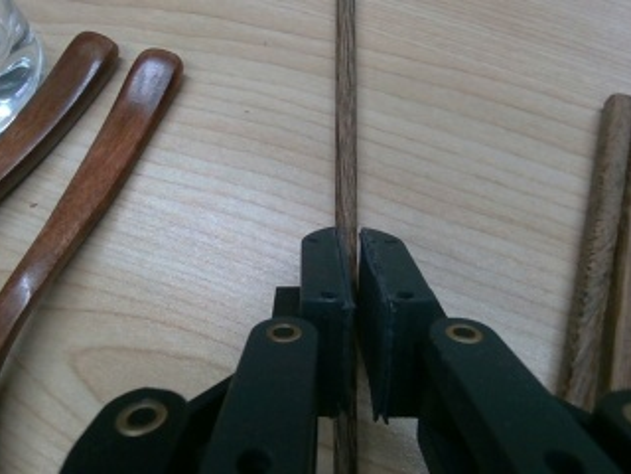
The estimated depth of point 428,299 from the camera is 74 mm.
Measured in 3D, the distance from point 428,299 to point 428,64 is 99 mm.
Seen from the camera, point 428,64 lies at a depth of 143 mm.
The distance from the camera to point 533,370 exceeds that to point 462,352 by 41 mm.
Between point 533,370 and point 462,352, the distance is 55 mm.
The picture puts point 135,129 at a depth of 129 mm.
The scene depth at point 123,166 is 125 mm.
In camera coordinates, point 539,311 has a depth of 112 mm.
